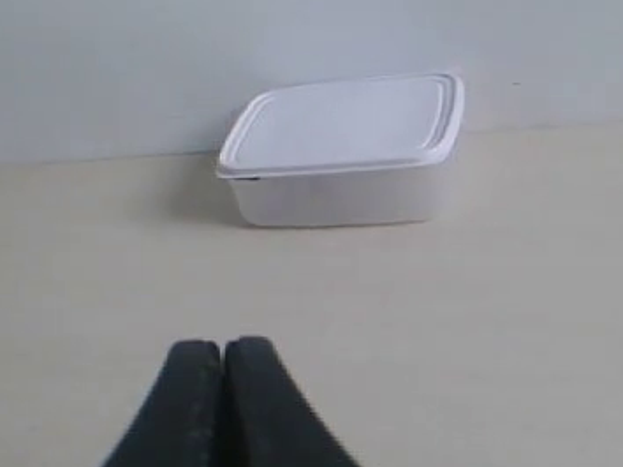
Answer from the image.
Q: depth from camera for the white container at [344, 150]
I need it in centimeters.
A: 65.3 cm.
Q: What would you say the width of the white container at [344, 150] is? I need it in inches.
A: 7.2 in.
